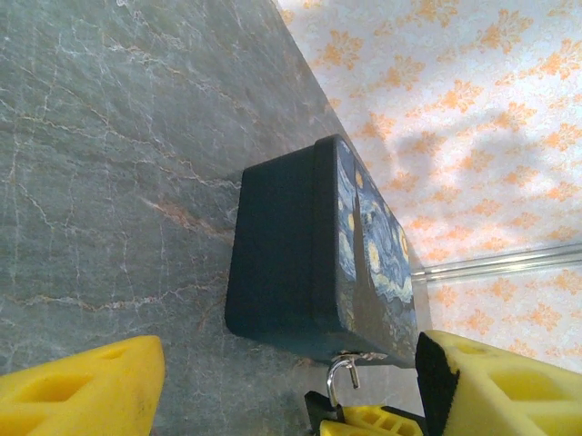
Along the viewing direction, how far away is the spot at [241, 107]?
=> 28.4 centimeters
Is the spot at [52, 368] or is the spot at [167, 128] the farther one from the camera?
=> the spot at [167, 128]
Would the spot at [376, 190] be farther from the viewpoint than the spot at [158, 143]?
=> yes
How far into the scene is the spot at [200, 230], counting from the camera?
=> 21.2 centimeters
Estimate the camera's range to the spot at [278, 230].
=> 21.9 centimeters
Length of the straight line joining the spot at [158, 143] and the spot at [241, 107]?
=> 10.4 centimeters
